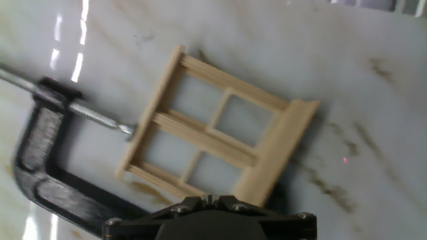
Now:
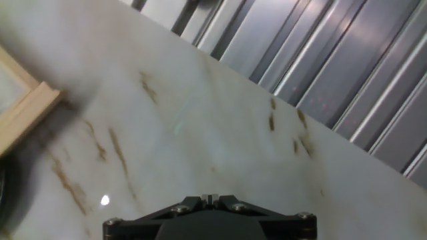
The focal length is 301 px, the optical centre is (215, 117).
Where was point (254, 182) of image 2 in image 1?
out of view
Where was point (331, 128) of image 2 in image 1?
out of view
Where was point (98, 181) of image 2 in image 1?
[356, 176]
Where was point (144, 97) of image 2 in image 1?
[381, 83]
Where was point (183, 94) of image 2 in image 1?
[418, 68]
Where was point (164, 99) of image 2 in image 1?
[401, 79]
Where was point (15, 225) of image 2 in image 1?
out of view
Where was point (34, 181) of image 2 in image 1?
[294, 196]
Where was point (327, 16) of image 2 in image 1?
out of view
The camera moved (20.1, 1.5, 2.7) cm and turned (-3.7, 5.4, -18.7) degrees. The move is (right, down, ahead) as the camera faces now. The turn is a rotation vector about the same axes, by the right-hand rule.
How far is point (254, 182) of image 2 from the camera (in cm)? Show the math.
Match in image 1: out of view, so can't triangulate
Depth by eye ~ 28.2 cm
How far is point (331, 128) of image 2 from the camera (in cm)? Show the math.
Match in image 1: out of view, so can't triangulate
Depth by eye ~ 27.2 cm
